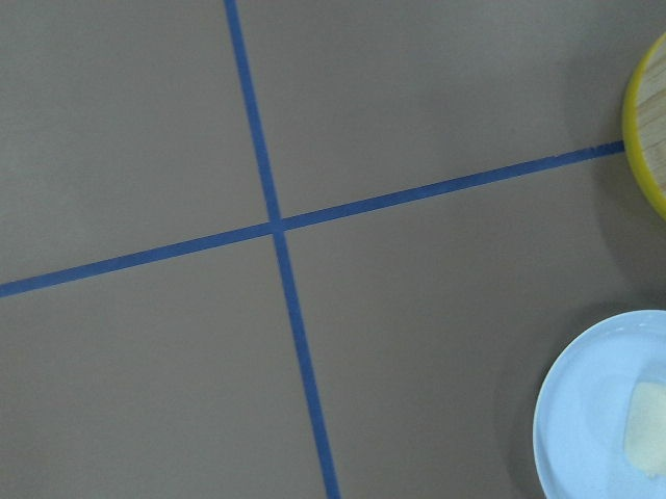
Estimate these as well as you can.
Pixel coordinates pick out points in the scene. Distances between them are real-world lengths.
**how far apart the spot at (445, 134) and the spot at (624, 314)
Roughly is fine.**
20 cm

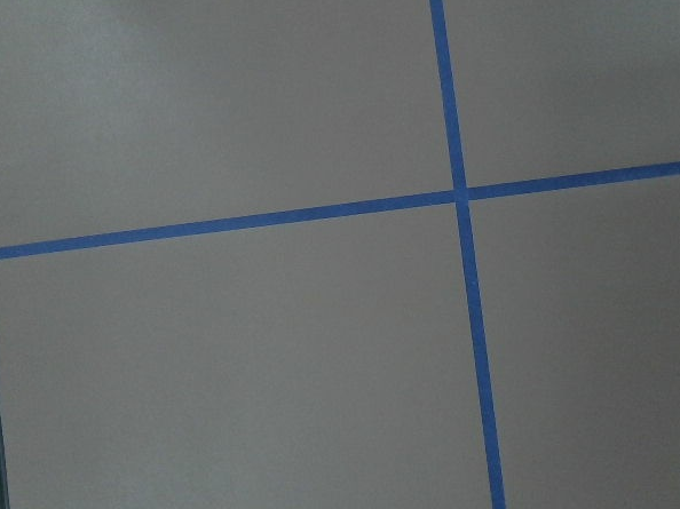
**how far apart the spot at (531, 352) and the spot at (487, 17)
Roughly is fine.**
26 cm

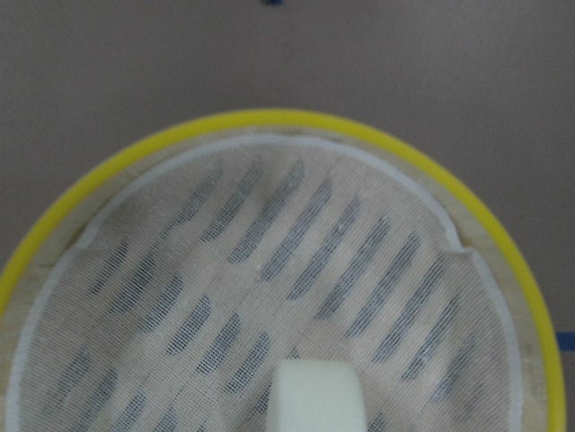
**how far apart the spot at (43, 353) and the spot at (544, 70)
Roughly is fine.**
28 cm

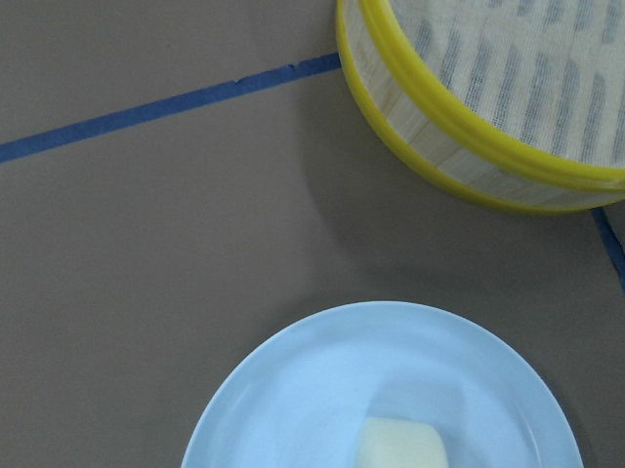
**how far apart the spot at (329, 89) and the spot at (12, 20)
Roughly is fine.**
17 cm

